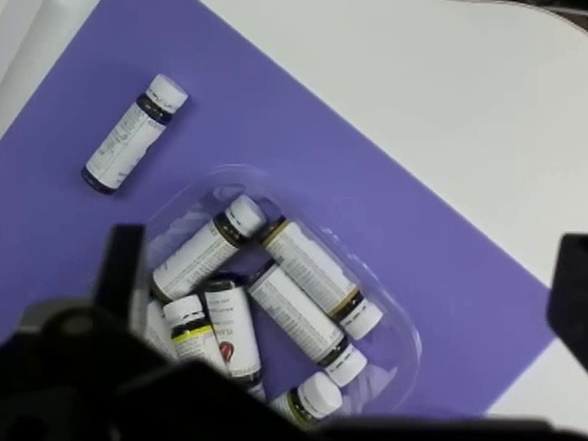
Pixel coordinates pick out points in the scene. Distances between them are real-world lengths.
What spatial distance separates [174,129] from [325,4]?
115 millimetres

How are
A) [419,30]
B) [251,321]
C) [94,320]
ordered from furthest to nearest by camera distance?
[251,321], [419,30], [94,320]

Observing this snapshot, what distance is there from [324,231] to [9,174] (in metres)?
0.205

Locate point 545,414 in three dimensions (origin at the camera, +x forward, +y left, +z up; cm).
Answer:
(43.8, -13.5, -10.5)

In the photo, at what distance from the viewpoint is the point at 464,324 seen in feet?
1.435

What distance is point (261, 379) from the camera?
457 mm

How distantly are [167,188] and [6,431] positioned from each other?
348mm

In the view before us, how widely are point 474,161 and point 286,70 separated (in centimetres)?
11.6

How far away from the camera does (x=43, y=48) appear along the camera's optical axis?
0.456 m

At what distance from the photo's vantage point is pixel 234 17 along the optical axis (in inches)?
17.15

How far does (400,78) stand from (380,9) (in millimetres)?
40

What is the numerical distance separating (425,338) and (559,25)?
0.606ft

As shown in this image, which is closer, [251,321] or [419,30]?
[419,30]

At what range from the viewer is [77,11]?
1.475ft

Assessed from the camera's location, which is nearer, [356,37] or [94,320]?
[94,320]

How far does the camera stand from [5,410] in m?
0.109

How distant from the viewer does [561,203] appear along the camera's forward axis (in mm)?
422

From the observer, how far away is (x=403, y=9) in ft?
1.384

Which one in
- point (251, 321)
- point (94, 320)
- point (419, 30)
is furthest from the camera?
point (251, 321)

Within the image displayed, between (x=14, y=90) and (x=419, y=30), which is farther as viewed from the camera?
(x=14, y=90)

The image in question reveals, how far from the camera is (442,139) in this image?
427mm

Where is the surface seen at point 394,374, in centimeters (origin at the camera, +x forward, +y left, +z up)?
(44.6, -5.6, -8.7)

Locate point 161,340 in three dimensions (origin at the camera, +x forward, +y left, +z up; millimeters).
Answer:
(439, 78, -70)
